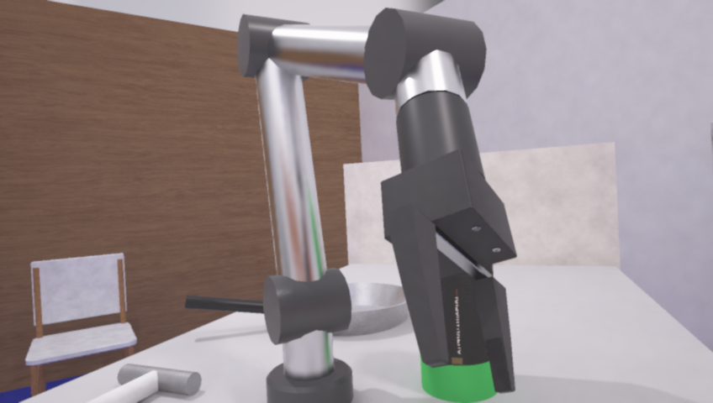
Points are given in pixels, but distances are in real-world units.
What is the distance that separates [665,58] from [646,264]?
972mm

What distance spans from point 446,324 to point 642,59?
222.0 cm

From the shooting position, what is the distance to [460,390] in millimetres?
468

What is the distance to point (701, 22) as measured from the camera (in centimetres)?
189.2

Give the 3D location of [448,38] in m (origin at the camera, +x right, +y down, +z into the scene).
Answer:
(0.074, -0.131, 0.350)

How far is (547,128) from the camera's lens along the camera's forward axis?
252.9 cm

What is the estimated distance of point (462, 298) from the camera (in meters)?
0.466

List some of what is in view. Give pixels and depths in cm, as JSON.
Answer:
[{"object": "hammer", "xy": [150, 384], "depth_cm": 51.5}]

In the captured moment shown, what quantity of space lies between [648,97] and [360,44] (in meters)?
2.208

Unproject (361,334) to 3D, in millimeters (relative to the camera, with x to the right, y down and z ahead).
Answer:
(8, 218, 715)

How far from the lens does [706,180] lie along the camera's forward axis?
190.3cm

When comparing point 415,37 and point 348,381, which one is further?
point 348,381

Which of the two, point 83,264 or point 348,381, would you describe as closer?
point 348,381

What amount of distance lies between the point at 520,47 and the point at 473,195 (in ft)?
9.017

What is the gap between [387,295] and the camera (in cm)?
88.5

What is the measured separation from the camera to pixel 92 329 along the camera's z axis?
92.10 inches

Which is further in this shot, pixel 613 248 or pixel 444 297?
pixel 613 248

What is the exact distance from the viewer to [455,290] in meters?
0.467
